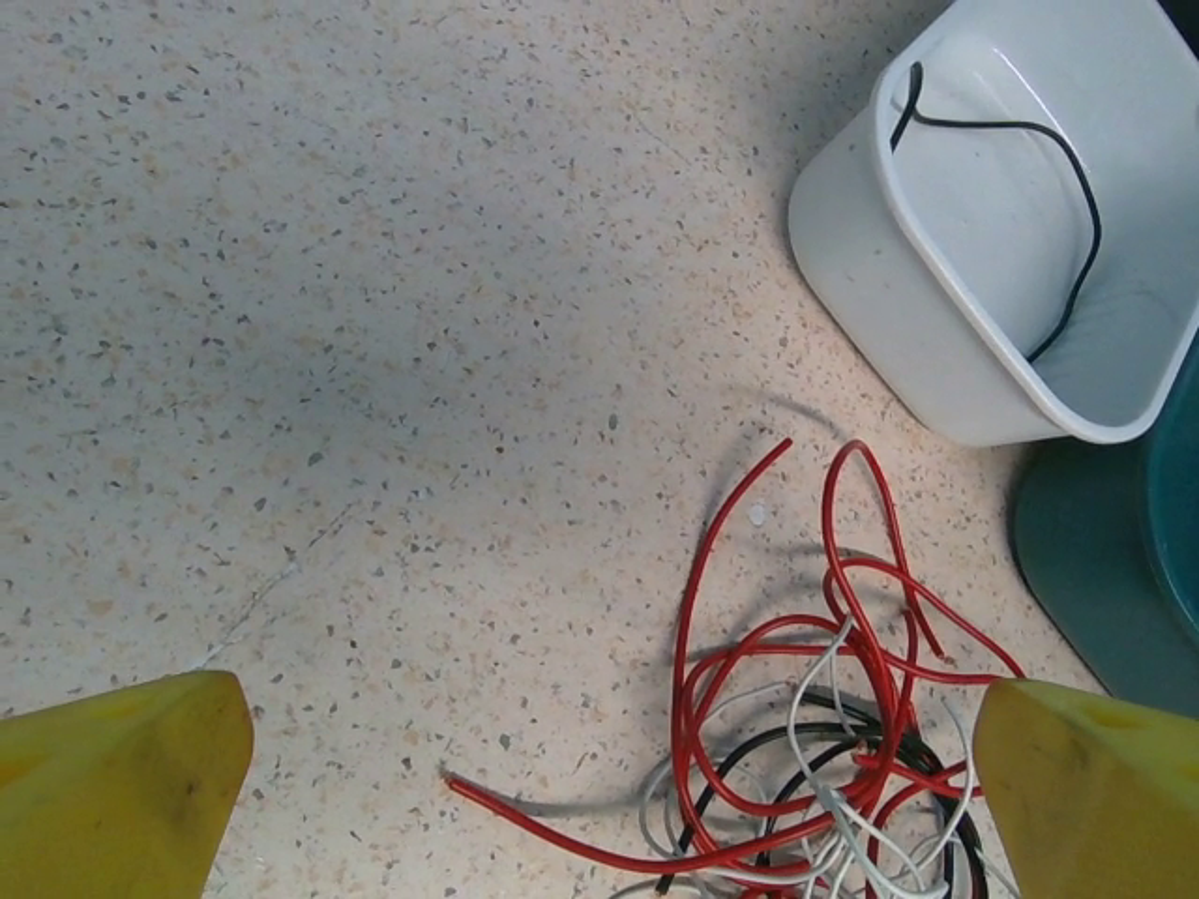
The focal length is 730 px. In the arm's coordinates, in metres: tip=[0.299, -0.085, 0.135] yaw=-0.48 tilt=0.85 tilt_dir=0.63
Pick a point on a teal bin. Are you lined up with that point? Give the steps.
Teal bin: pixel (1106, 515)
Where the gripper would land, going straight down: (409, 679)
Error right in the image ≈ 0.241 m
Error up in the image ≈ 0.055 m
Image right, in the arm's axes = (cos(yaw), sin(yaw)) = (cos(-0.48), sin(-0.48)) = (0.887, -0.462)
Image up, in the arm's axes = (-sin(yaw), cos(yaw)) = (0.462, 0.887)
Move = error right · image right + error up · image up = 0.241 · (0.887, -0.462) + 0.055 · (0.462, 0.887) = (0.239, -0.063) m
Target = tip + move = (0.299, -0.085) + (0.239, -0.063) = (0.538, -0.148) m
Distance to move = √(0.239² + (-0.063)²) = 0.247 m
Lined up (within 0.02 m)? 0.247 ≥ 0.02, so no
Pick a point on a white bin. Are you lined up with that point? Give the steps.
White bin: pixel (930, 261)
Where the gripper would land, going straight down: (409, 679)
Error right in the image ≈ 0.144 m
Error up in the image ≈ 0.129 m
Image right, in the arm's axes = (cos(yaw), sin(yaw)) = (cos(-0.48), sin(-0.48)) = (0.887, -0.462)
Image up, in the arm's axes = (-sin(yaw), cos(yaw)) = (0.462, 0.887)
Move = error right · image right + error up · image up = 0.144 · (0.887, -0.462) + 0.129 · (0.462, 0.887) = (0.187, 0.048) m
Target = tip + move = (0.299, -0.085) + (0.187, 0.048) = (0.486, -0.037) m
Distance to move = √(0.187² + 0.048²) = 0.193 m
Lined up (within 0.02 m)? 0.193 ≥ 0.02, so no
